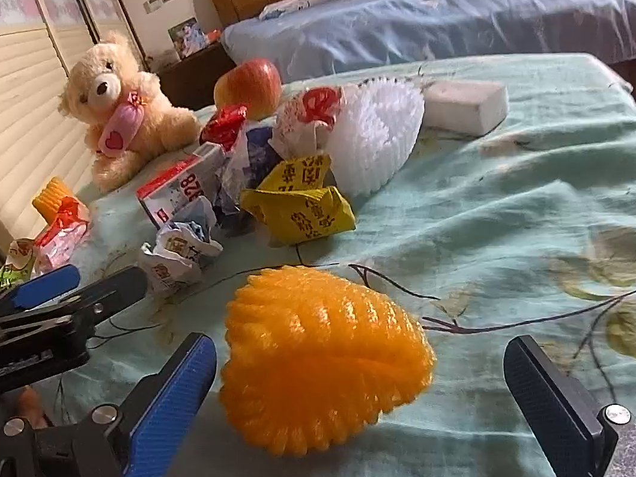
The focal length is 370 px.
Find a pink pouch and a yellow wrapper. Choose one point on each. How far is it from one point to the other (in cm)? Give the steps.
Pink pouch: at (124, 122), depth ~ 41.5 cm
Yellow wrapper: at (290, 201), depth ~ 20.6 cm
Offset in the image plane ~ 30.8 cm
Depth offset = 41.5 - 20.6 = 20.9 cm
Total distance = sqrt(offset in the image plane**2 + depth offset**2) = sqrt(30.8**2 + 20.9**2) = 37.2 cm
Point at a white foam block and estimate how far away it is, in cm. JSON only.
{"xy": [457, 106], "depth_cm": 27.0}
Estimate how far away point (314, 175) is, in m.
0.213
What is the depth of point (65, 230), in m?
0.339
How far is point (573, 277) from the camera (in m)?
0.155
